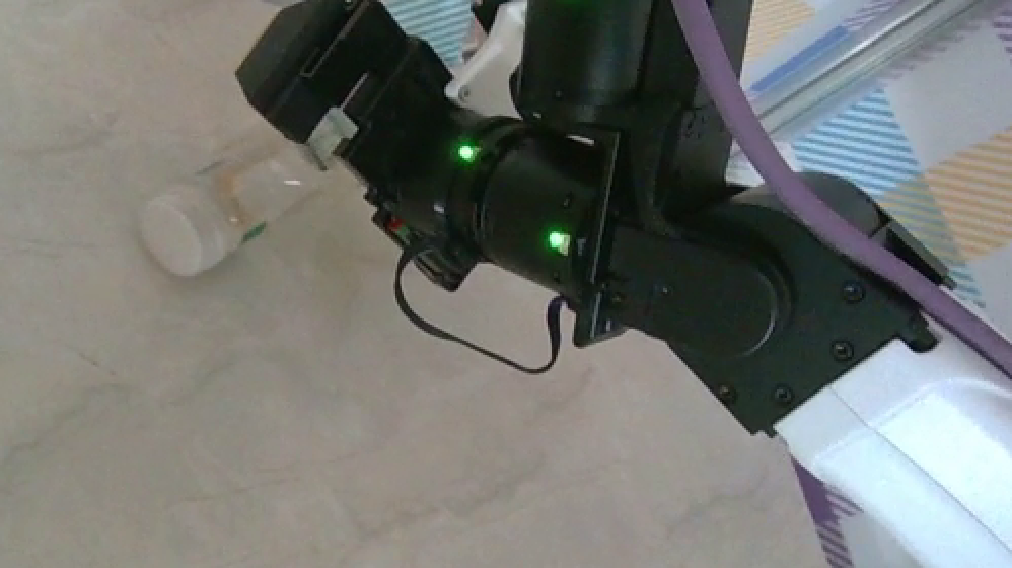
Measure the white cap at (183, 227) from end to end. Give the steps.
Physical size ≈ 3.7 cm
Edges: (157, 199), (215, 262)
Size in pixels = √((215 - 157)² + (262 - 199)²) = 86 px
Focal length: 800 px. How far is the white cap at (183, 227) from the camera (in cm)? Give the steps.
Distance from the camera = focal length · physical size / size in pixels = 800 · 3.7 / 86 = 34.4 cm
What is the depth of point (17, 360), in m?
0.333
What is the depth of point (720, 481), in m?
0.610
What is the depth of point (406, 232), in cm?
36.8
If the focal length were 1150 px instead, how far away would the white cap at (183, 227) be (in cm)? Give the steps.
Distance from the camera = focal length · physical size / size in pixels = 1150 · 3.7 / 86 = 49.5 cm
